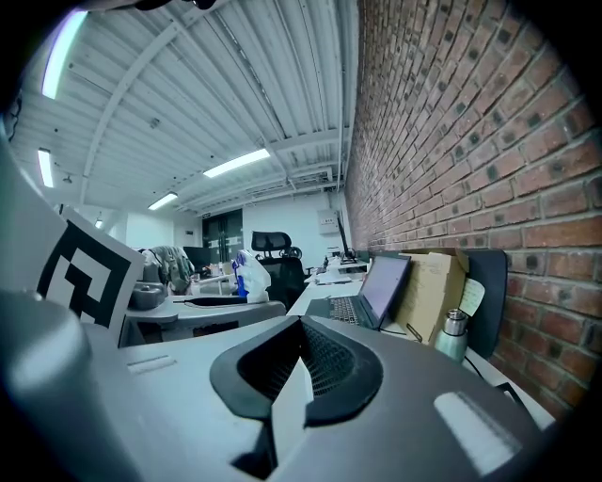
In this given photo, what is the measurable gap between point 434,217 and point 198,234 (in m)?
4.886

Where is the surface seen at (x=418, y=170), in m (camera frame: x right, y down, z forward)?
(0.555, -0.337, 0.527)

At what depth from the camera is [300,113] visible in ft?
5.007

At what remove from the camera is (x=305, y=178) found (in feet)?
10.205

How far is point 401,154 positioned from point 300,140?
5.784 feet

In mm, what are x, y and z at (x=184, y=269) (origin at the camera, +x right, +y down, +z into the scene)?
(-990, 239, 993)

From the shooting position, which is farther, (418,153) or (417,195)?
(417,195)

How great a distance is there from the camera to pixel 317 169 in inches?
106.11

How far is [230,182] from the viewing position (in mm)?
2892

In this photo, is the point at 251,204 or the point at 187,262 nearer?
the point at 187,262

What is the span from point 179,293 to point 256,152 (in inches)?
73.04

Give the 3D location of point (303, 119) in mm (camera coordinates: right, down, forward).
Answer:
(20, -1707, 1626)

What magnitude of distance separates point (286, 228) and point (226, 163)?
1973 millimetres

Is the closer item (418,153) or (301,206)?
(418,153)

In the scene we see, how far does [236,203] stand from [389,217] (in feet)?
11.372

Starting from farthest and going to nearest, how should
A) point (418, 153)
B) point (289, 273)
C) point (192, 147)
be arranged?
point (192, 147) → point (289, 273) → point (418, 153)

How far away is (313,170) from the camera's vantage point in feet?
8.906

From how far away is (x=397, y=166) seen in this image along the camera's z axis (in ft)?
2.334

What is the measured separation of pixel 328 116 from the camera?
1.587 metres

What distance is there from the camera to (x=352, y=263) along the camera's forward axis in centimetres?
134.2

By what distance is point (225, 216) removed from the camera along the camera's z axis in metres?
3.600

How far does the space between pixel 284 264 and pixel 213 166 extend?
8.185 feet

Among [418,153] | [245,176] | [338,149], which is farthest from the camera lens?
[245,176]
